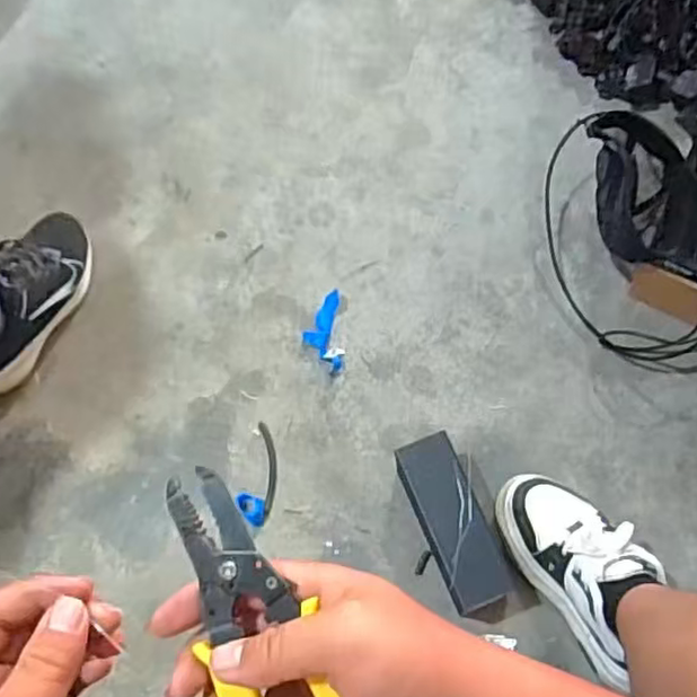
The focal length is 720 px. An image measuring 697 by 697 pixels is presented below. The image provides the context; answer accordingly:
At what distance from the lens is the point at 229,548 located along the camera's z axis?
0.34m

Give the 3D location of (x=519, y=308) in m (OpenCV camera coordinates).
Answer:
(0.238, -0.054, 0.998)

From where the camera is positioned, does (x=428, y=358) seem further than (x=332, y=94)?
No

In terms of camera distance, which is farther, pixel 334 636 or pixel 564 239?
pixel 564 239

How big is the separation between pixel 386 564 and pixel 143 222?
1.942 ft

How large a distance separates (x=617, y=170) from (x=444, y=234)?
9.82 inches

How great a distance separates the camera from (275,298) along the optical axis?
1.03 metres

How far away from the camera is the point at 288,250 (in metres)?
1.07

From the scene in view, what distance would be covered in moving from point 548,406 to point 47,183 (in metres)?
0.78

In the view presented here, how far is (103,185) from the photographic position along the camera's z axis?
1128 millimetres

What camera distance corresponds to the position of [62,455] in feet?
3.19

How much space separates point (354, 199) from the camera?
109.0 centimetres

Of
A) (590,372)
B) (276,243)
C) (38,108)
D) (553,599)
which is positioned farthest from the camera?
(38,108)

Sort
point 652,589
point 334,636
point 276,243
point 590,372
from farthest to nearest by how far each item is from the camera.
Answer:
point 276,243, point 590,372, point 652,589, point 334,636

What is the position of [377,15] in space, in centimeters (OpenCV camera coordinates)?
(5.3, -52.4, 123.5)

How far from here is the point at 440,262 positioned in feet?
3.42

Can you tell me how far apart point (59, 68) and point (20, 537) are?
71.6 centimetres

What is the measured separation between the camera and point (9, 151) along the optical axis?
1.17 meters

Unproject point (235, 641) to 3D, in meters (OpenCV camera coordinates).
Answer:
(-0.050, 0.129, 0.313)

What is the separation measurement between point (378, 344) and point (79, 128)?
1.859ft

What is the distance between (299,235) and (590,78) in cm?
50.8

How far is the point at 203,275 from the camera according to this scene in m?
1.06

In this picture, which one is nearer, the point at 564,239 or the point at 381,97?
the point at 564,239
